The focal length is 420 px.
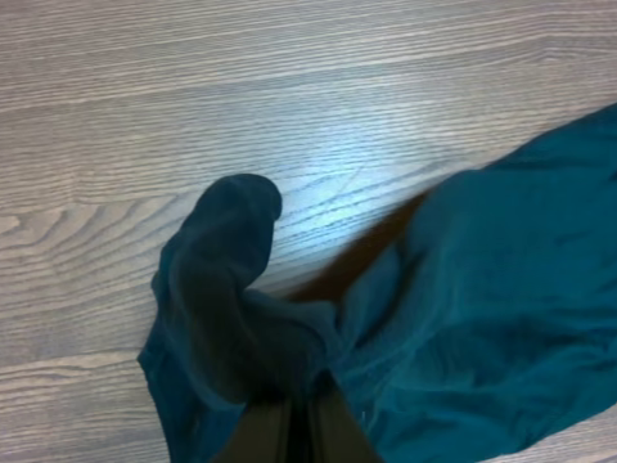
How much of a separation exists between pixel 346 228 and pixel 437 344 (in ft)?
0.416

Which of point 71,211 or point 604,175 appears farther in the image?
point 604,175

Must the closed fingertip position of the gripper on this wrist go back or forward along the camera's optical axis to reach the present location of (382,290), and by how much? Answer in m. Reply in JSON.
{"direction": "forward", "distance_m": 0.261}

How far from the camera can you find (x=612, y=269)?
38.3 centimetres

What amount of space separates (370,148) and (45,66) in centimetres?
29.0

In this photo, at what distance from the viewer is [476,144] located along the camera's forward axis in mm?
383

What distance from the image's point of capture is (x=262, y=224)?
1.178 ft

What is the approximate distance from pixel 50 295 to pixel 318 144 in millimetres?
261

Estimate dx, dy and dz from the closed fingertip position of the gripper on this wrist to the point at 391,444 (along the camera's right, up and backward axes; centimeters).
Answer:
(7.3, -14.8, -26.0)

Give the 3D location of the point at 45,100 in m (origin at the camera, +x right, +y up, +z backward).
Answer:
(-0.225, 0.112, -0.350)

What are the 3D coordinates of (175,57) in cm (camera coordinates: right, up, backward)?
(-11.6, 15.2, -36.1)

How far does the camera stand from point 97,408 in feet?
1.132

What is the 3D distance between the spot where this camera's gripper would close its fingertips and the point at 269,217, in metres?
0.271

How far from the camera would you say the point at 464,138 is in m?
0.383

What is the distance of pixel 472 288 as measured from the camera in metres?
0.369

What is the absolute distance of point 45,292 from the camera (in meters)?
0.344

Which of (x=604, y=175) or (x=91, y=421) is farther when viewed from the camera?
(x=604, y=175)

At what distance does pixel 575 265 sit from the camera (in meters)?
0.379

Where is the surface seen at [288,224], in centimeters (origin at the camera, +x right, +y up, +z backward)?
(-1.8, 0.6, -36.5)

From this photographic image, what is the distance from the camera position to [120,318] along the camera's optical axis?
1.146 feet

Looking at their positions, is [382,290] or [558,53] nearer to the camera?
[382,290]

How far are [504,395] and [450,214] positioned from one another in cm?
16.5

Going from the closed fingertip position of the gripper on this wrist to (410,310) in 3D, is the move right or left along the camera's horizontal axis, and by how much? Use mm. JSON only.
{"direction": "right", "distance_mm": 87}

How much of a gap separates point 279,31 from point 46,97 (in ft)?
0.685

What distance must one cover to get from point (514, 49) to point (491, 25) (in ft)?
0.103
